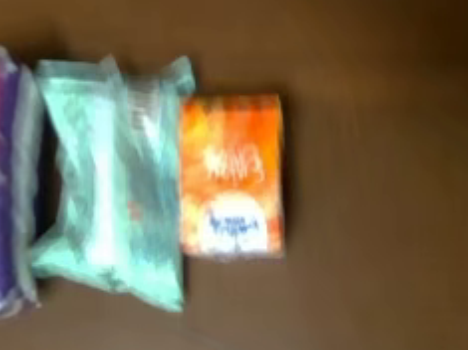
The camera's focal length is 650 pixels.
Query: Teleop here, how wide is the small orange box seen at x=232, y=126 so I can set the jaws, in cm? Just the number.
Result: 5.0
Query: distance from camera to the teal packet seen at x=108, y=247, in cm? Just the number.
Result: 32.3
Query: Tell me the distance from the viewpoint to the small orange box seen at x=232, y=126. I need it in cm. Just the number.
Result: 32.2
